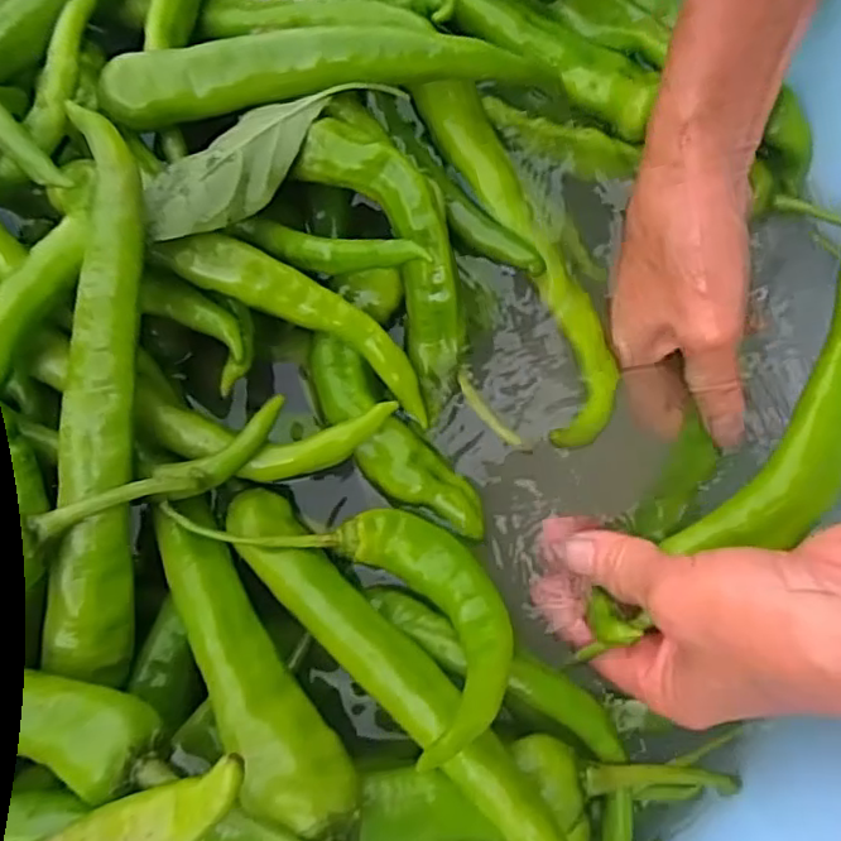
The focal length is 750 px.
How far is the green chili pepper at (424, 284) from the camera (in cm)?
29.4
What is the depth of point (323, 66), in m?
0.287
